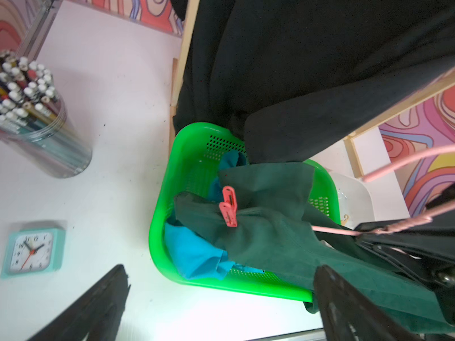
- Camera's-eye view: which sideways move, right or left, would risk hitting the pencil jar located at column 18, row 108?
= left
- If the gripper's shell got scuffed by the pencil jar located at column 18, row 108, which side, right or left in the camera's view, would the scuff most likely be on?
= left
